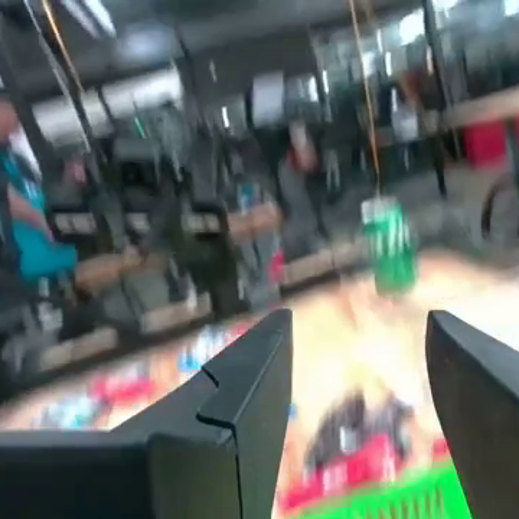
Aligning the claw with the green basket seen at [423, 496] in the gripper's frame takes 4.3 centimeters to the right and 16.5 centimeters down.
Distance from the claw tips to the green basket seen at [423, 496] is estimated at 20.0 centimeters.
